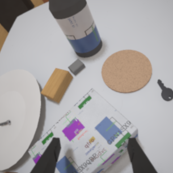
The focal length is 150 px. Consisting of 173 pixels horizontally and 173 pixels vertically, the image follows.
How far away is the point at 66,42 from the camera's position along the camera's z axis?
1.103 feet

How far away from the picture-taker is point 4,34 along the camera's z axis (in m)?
2.308

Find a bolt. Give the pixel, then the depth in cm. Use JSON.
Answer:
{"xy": [5, 122], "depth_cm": 27.0}

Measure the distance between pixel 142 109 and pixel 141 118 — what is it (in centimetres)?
1.5

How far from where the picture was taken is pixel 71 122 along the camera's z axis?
15.9 cm

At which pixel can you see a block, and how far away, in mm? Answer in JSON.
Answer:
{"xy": [57, 84], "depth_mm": 251}

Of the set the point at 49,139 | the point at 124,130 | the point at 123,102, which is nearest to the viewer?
the point at 124,130

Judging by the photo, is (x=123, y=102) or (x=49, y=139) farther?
(x=123, y=102)

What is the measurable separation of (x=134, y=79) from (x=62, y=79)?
4.70 inches

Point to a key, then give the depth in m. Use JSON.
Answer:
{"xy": [166, 91], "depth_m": 0.200}

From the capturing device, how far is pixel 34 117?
243 mm

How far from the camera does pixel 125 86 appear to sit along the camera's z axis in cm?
22.8

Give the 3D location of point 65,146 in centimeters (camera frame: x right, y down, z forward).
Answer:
(-2.3, 6.3, 14.8)

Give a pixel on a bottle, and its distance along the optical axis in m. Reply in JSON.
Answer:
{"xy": [72, 15], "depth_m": 0.205}

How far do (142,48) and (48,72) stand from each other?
0.196m

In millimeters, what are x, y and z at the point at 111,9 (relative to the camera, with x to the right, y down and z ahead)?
(64, -199, 345)

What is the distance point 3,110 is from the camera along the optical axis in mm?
300

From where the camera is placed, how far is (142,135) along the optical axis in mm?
187

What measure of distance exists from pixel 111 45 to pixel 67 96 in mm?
132

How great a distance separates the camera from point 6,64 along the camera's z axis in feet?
1.287

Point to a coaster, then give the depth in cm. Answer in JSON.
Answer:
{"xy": [126, 71], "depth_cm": 24.0}

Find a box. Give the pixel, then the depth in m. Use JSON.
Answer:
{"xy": [86, 143], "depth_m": 0.142}

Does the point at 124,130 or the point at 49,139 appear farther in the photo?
the point at 49,139
